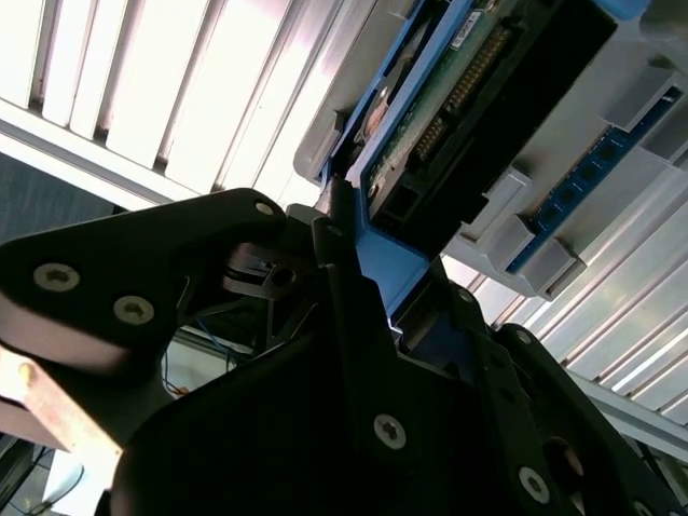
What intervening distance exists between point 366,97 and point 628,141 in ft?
0.490

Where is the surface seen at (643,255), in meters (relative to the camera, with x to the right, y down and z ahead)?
(0.218, -0.002, 0.308)

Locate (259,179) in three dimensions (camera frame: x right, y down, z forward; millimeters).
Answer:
(-56, -52, 284)

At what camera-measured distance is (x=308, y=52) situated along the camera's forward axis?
24.3 cm

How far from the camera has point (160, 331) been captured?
67 mm

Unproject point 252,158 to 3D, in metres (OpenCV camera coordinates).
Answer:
(-0.059, -0.065, 0.276)

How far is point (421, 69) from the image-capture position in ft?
0.445

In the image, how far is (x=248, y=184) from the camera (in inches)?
11.23

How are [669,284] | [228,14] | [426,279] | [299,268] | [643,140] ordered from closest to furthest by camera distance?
[299,268] < [426,279] < [228,14] < [643,140] < [669,284]

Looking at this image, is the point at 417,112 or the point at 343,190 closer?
the point at 417,112

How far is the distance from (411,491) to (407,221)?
73 millimetres

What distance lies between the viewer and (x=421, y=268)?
0.405 ft

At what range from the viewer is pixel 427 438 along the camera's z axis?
2.87 inches

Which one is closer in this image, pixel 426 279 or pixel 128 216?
pixel 128 216

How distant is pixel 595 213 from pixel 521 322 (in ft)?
0.337

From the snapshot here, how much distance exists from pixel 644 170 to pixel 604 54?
0.269ft

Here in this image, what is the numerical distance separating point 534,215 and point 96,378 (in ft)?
0.904

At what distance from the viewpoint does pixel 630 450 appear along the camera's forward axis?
9.1 centimetres

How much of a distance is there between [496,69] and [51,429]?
4.43 inches

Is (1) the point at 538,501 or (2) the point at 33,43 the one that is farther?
(2) the point at 33,43

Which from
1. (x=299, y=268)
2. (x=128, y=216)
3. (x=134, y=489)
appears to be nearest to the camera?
(x=134, y=489)

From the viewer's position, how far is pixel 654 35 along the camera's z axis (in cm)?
11.8

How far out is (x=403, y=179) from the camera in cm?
11.3
